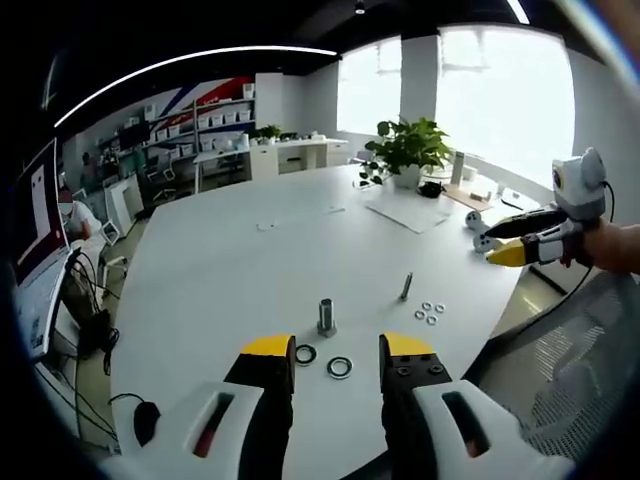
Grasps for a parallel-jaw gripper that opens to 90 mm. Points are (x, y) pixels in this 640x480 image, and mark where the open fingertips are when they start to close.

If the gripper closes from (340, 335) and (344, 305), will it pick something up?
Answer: No

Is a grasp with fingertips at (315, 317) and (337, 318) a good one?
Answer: Yes

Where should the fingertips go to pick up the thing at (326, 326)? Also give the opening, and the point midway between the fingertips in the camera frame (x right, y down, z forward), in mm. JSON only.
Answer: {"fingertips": [[306, 317], [346, 317]], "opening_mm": 59, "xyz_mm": [-11, 109, 297]}

